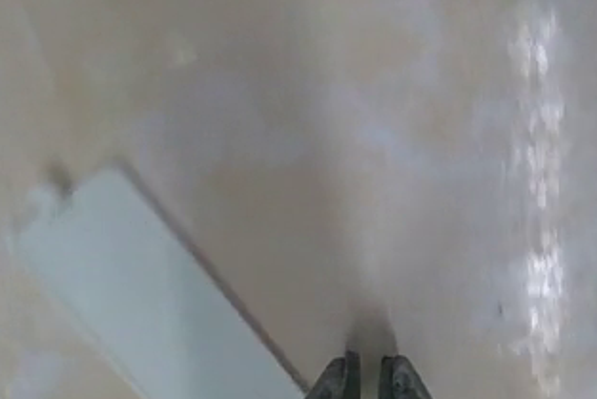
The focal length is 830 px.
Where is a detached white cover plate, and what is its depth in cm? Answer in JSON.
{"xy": [102, 251], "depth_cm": 14.0}
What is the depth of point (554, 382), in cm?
15.6
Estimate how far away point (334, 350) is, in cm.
15.0
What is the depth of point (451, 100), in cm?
13.6
